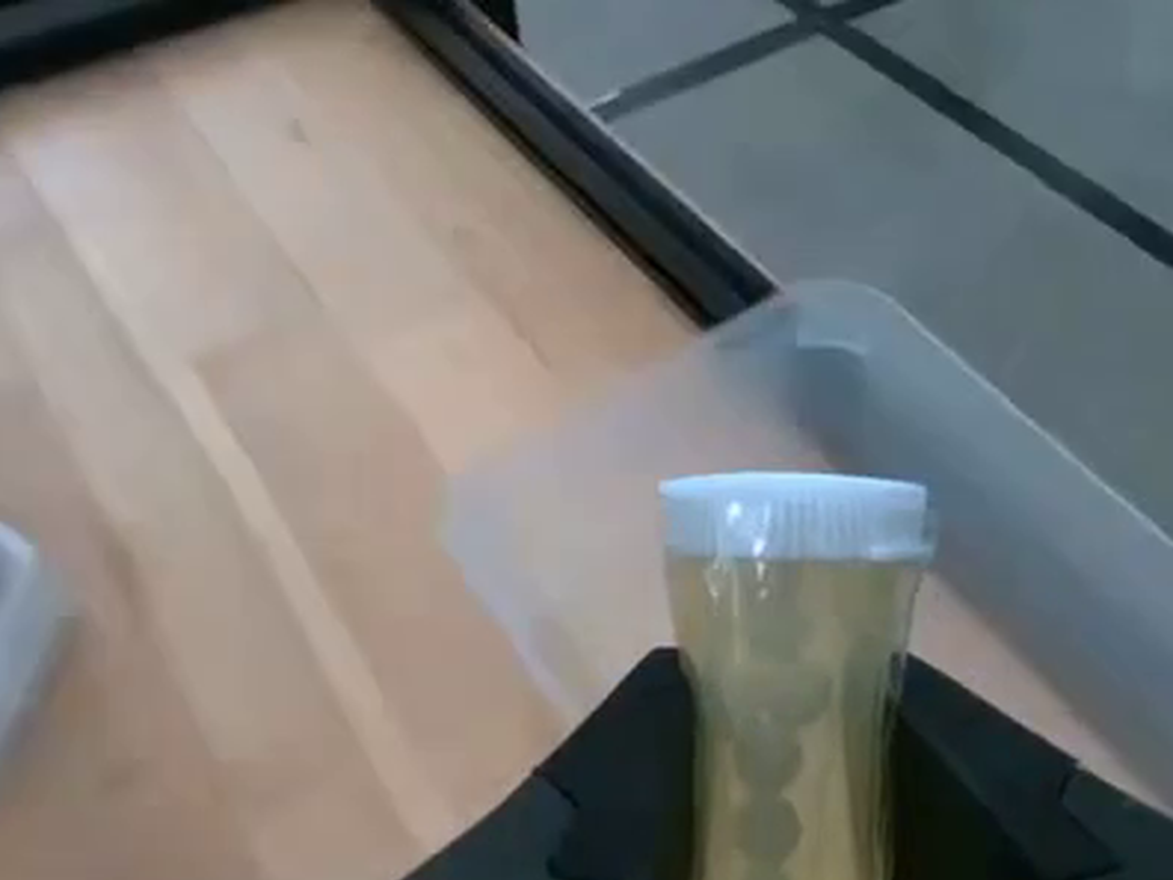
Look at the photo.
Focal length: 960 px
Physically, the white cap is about 1 in in length.
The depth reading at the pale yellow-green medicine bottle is 4 in.
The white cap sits 4 in from the camera.
